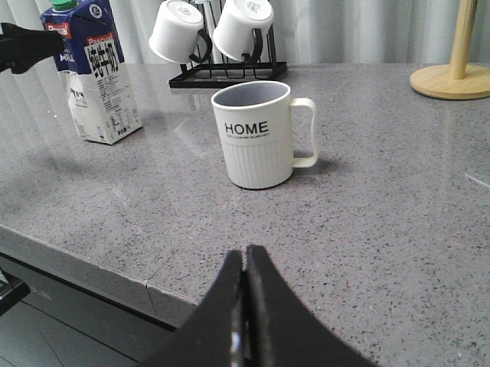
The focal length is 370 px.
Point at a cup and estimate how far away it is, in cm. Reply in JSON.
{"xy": [256, 146], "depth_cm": 35.5}
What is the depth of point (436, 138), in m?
0.43
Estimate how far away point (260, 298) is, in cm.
8.5
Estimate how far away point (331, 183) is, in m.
0.38
